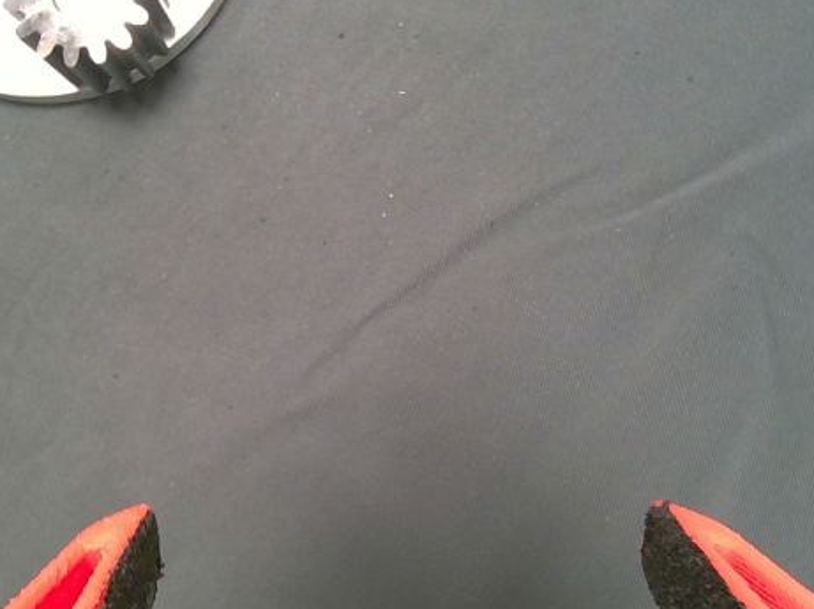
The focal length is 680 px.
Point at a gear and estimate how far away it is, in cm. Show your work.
Location: (87, 4)
Edges: (11, 14), (166, 14)
Apparent size = 166 - 11 = 155 px
Physical size ~ 4.6 cm
Distance from the camera = focal length * physical size / apparent size = 680 * 4.6 / 155 = 20.2 cm
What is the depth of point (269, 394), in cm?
23.0
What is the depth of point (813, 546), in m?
0.235
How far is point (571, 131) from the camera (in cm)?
22.3
